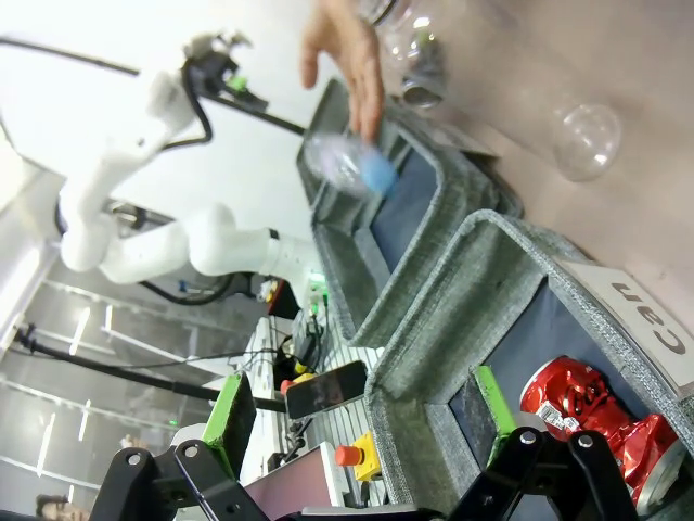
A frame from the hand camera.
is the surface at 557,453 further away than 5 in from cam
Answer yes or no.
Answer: no
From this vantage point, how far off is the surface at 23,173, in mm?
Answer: About 2045 mm from the camera.
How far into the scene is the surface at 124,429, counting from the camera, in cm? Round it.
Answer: That's 266 cm.
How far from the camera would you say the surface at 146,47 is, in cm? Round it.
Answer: Estimated at 110 cm.
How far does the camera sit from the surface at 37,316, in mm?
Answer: Looks like 2547 mm.
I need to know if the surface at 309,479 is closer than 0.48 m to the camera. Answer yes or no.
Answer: no
